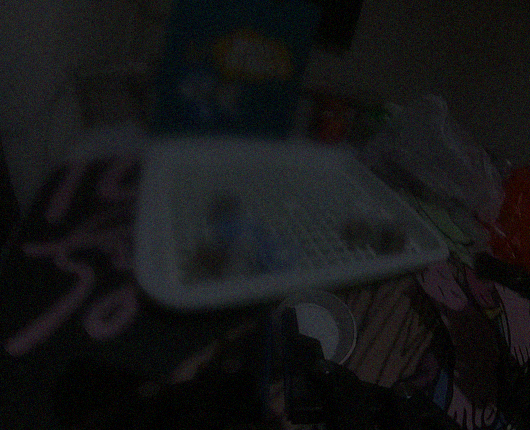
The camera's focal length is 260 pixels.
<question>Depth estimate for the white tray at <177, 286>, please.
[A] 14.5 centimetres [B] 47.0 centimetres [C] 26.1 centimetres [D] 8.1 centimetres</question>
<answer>A</answer>
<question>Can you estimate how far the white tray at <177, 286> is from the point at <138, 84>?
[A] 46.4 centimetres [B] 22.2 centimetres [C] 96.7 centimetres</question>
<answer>A</answer>
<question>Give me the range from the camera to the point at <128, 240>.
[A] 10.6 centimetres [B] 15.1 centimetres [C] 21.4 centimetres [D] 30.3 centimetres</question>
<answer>C</answer>
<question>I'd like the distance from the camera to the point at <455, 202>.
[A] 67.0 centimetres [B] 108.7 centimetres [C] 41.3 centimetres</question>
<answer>C</answer>
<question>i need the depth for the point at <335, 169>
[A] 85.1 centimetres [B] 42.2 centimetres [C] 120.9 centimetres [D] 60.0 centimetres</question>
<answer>B</answer>
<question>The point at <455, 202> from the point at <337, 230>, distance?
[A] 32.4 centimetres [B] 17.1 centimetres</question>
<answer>A</answer>
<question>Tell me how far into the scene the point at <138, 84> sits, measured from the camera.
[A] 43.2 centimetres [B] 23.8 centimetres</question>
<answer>A</answer>
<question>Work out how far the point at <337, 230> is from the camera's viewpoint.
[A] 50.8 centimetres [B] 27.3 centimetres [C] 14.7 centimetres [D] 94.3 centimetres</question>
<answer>B</answer>
